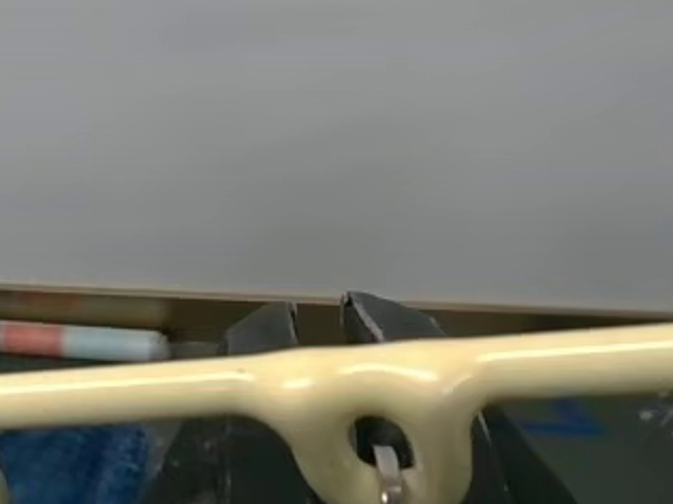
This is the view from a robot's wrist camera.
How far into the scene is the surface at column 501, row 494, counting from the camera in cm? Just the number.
6.7
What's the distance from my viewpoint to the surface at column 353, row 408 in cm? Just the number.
6.3
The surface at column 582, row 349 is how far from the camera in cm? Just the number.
6.2
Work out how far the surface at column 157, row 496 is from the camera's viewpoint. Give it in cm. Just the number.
6.5
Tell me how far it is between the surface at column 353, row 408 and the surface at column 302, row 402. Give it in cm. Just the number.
0.4
